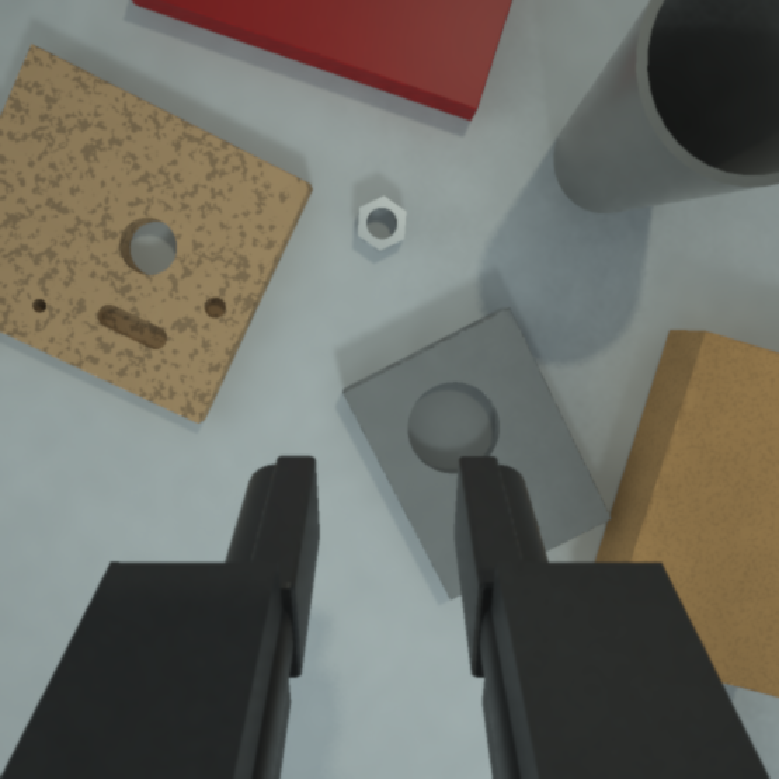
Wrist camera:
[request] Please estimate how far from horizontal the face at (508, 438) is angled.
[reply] 0°
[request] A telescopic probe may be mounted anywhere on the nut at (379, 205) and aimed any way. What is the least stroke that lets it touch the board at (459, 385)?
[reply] 44 mm
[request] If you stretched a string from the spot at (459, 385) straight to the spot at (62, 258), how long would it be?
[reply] 169 mm
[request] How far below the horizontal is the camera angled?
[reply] 84°
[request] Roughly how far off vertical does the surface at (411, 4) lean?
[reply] 90°
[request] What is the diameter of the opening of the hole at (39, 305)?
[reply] 6 mm
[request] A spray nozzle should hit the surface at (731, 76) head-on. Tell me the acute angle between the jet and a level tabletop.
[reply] 5°
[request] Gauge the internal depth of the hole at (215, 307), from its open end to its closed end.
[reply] 7 mm
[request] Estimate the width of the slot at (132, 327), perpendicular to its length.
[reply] 10 mm
